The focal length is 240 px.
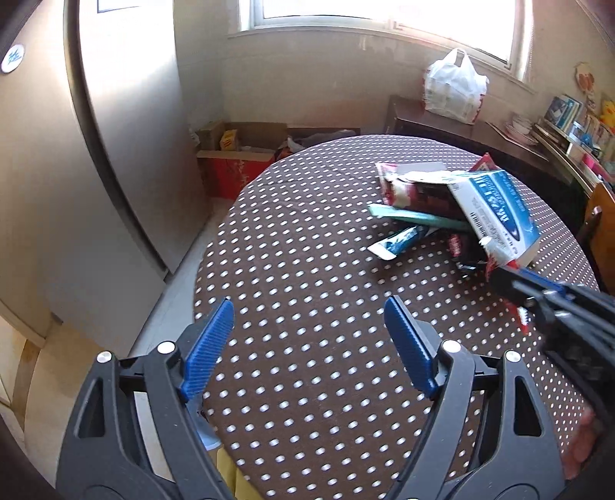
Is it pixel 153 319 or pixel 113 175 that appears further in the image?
pixel 153 319

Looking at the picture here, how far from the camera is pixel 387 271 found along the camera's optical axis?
18.6 cm

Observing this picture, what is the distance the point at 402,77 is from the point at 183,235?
123.1cm

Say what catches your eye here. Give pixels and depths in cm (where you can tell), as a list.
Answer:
- red packet (408,189): 22.0 cm
- green wrapper (415,217): 20.3 cm
- round dotted table (308,292): 17.2 cm
- white plastic bag (454,89): 63.8 cm
- steel fridge (96,154)
- dark sideboard (442,123): 66.7 cm

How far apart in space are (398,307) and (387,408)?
7.7cm

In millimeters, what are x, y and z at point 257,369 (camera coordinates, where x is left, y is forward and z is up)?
(33, 133, -82)

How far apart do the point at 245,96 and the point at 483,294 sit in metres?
1.285

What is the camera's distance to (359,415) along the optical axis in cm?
11.3

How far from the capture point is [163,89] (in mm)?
619

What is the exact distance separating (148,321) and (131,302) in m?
0.157

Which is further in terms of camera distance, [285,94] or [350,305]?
[285,94]

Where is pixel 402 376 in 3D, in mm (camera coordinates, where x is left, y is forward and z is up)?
(-61, 129, -90)

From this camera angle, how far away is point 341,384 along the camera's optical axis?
127mm

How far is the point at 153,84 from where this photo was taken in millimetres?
562

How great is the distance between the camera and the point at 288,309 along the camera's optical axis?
0.162 metres

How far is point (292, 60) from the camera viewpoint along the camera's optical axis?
87.5 centimetres

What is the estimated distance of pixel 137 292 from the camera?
28.40 inches

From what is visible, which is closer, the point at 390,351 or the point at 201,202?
the point at 390,351
